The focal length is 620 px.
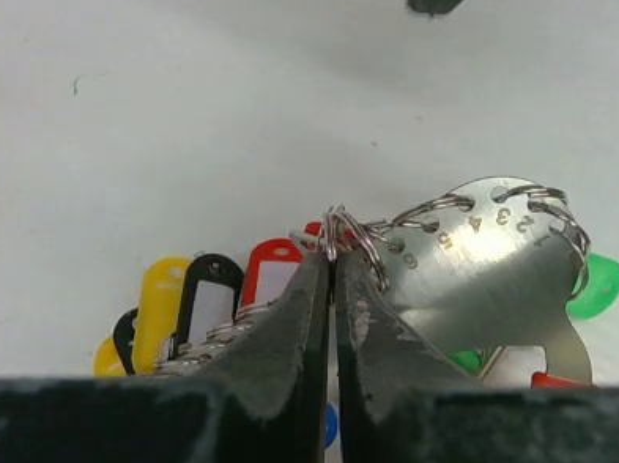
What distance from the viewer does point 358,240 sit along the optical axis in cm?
15.6

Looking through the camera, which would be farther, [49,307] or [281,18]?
[281,18]

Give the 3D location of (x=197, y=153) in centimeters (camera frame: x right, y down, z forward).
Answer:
(-4.5, -3.2, 24.9)

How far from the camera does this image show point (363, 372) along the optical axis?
80 mm

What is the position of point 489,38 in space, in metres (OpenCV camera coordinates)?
(0.074, -0.080, 0.246)

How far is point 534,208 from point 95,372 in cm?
15.7

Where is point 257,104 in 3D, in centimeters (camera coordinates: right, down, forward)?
(-2.1, -5.3, 25.3)

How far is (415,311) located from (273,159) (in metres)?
0.109

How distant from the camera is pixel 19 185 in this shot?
0.258 metres

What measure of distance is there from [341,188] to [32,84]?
15.1 cm

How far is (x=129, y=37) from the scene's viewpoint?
27.7 centimetres

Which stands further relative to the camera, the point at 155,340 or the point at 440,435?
the point at 155,340

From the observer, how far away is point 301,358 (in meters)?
0.087

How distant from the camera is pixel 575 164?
0.221 metres

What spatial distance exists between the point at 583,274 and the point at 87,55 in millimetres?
228

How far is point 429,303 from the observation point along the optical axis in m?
0.154

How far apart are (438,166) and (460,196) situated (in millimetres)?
74

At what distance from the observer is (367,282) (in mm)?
123

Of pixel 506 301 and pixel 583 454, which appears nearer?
pixel 583 454

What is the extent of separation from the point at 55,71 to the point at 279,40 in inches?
4.04

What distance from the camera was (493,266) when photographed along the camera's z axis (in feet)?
0.508

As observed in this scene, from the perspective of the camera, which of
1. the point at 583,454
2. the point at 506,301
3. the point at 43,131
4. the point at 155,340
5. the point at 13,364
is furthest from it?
the point at 43,131

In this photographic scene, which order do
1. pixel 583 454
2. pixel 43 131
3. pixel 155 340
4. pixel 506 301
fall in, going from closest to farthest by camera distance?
pixel 583 454
pixel 506 301
pixel 155 340
pixel 43 131
